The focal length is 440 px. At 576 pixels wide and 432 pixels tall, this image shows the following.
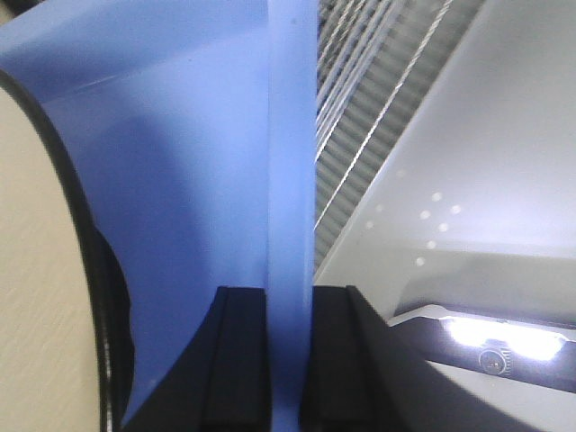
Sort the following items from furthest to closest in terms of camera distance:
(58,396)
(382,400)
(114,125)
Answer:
(114,125) > (58,396) > (382,400)

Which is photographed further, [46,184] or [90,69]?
[90,69]

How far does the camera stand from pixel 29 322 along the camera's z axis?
16.4cm

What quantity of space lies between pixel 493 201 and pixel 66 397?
3.111 feet

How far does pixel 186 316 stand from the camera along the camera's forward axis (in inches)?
8.11

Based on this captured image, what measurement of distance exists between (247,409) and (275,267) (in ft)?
0.123

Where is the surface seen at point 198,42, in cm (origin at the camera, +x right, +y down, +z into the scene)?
(-4.2, -7.5, 21.1)

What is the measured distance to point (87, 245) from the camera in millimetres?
117

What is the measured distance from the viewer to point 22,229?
0.174 meters

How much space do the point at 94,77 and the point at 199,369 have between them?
203mm

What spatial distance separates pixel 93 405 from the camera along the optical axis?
147 mm

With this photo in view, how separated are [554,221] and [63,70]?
3.140 feet

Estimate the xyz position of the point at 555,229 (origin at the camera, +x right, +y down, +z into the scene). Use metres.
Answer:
(0.546, 0.059, 0.915)

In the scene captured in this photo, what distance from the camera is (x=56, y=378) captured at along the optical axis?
0.503 ft

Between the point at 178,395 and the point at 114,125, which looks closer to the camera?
the point at 178,395

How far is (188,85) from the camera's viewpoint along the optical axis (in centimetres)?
21.9

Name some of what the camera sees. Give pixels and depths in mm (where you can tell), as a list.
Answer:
- disk (36, 271): 171 mm
- wire rack (360, 118)

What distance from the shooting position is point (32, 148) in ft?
0.525
